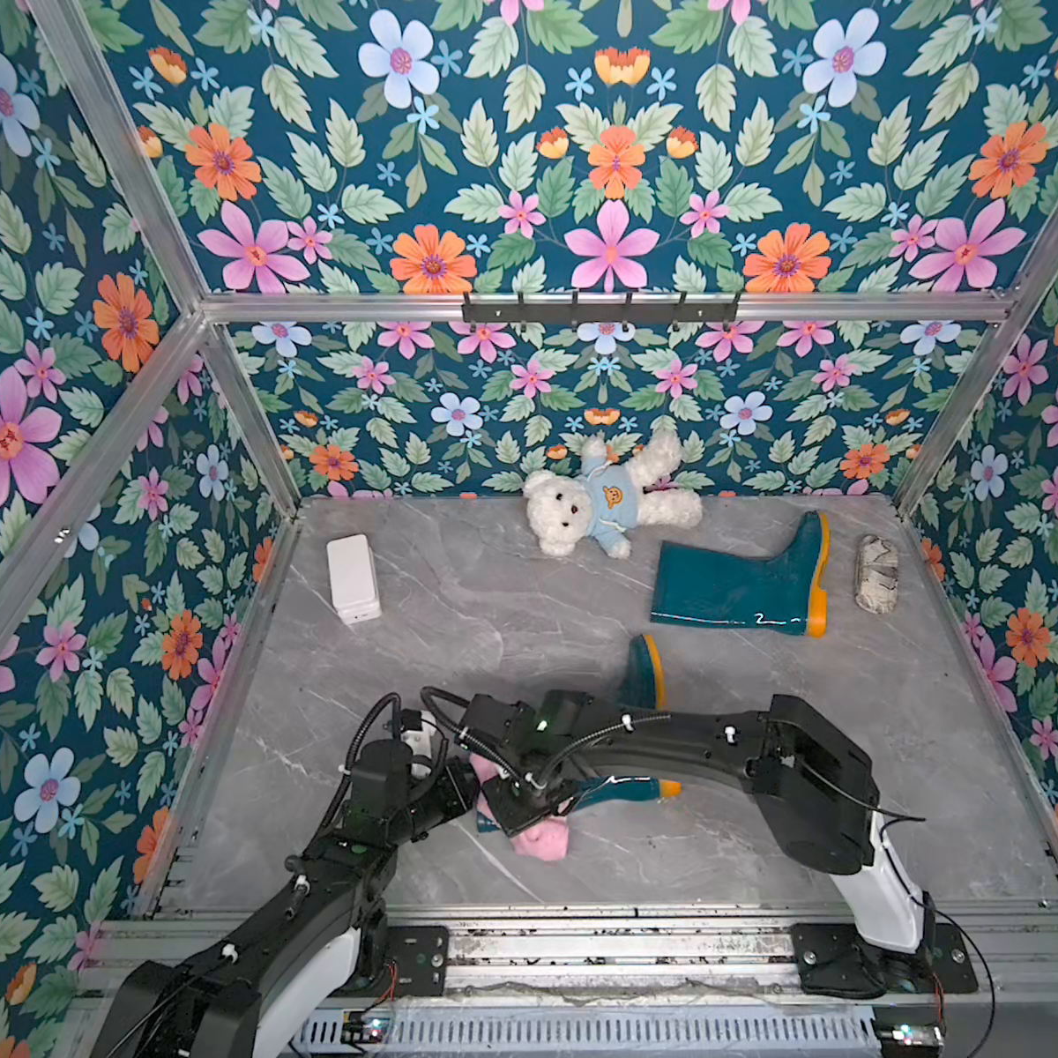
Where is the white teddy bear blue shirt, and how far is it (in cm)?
(609, 496), 111.5 cm
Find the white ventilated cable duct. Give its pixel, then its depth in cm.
(642, 1031), 71.2 cm
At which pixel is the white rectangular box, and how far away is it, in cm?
(351, 581), 105.4 cm
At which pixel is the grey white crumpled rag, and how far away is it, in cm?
(876, 583), 106.5 cm
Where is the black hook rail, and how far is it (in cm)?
(666, 308), 94.3 cm
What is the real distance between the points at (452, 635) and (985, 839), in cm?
79.9
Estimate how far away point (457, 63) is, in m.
0.728
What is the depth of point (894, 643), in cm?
102.9
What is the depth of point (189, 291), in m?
0.916
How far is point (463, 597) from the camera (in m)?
1.093
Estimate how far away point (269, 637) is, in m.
1.048
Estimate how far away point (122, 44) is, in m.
0.723
